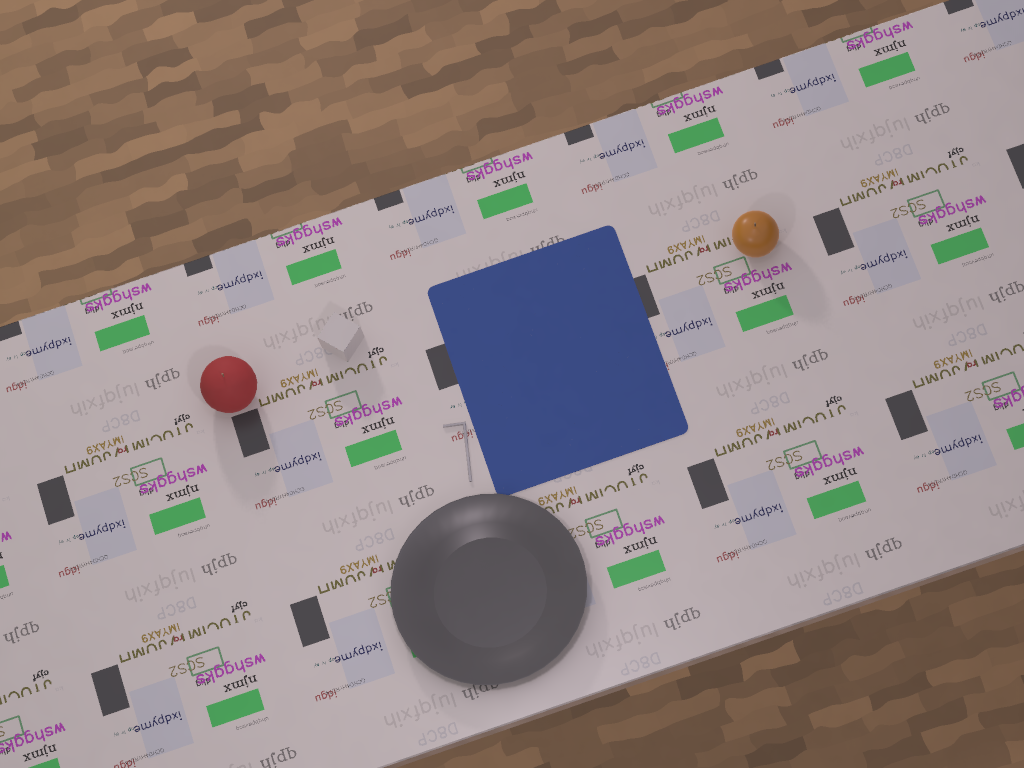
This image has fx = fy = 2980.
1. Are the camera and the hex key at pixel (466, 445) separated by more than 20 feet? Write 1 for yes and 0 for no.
0
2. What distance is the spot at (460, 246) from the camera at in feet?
Close to 13.7 feet.
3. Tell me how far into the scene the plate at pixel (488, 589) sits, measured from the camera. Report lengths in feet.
13.2 feet from the camera.
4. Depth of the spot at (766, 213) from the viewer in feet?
About 13.5 feet.
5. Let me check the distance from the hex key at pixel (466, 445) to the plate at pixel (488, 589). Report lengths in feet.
About 0.7 feet, straight-line.
